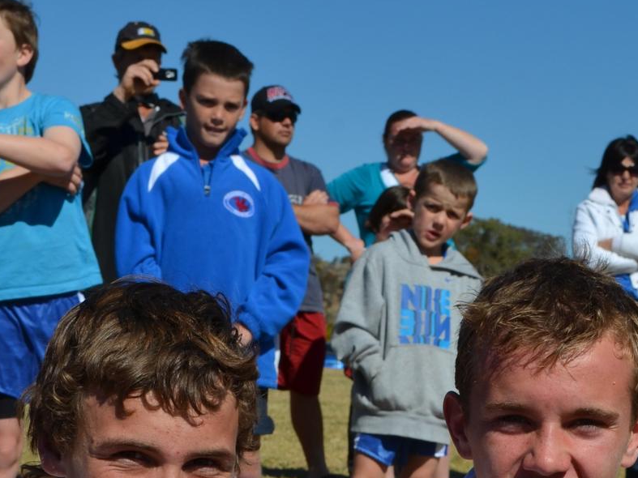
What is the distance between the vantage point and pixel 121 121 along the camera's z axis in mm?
5806

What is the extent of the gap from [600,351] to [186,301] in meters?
0.88

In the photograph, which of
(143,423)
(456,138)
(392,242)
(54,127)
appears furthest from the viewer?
(456,138)

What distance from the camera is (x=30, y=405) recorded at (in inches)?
99.6

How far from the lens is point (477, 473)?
2.38m

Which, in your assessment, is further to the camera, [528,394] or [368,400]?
[368,400]

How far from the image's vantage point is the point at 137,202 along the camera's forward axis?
4616mm

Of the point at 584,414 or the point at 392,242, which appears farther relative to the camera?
the point at 392,242

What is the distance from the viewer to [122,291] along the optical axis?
8.11 feet

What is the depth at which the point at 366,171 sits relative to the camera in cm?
738

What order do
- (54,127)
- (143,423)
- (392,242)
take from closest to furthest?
1. (143,423)
2. (54,127)
3. (392,242)

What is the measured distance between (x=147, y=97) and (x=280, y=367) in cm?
190

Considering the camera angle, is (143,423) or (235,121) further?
(235,121)

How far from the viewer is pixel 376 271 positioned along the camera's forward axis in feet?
16.8

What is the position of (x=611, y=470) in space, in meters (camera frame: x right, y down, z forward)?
(0.60, 0.47, 2.33)

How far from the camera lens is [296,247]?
4.79 meters

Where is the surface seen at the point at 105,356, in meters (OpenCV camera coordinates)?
(-0.43, 0.23, 2.29)

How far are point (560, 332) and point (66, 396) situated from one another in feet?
3.35

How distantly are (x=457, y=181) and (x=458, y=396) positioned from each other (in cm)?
278

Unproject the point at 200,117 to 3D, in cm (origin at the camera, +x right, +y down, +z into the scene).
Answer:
(-49, -51, 476)

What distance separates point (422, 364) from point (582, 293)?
2531 millimetres

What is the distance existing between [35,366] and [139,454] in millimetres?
2217

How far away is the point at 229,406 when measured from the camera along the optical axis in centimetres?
237
